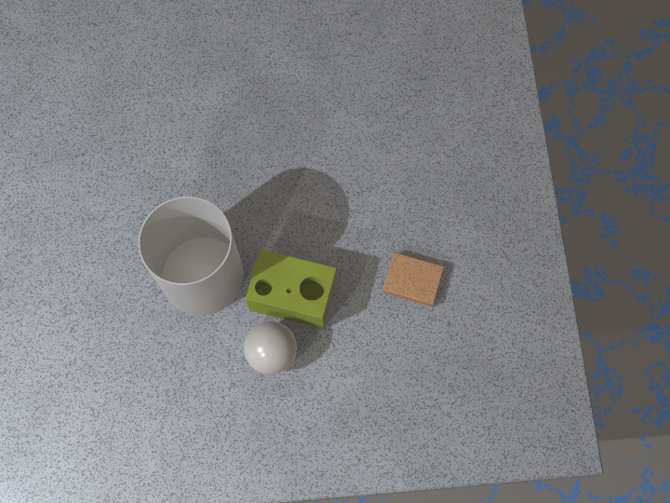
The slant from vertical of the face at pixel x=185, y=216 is 0°.
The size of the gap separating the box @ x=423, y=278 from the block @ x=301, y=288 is 5.3 centimeters.
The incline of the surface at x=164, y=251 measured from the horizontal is 89°.
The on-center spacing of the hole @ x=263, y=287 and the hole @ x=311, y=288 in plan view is 5.2 centimeters.
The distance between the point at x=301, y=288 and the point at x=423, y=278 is 13.7 centimeters.
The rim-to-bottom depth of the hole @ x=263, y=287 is 2.4 centimeters.
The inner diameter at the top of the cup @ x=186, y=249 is 9.1 centimeters.
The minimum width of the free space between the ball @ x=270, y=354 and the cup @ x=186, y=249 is 4.6 centimeters.
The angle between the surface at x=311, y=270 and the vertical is 90°.
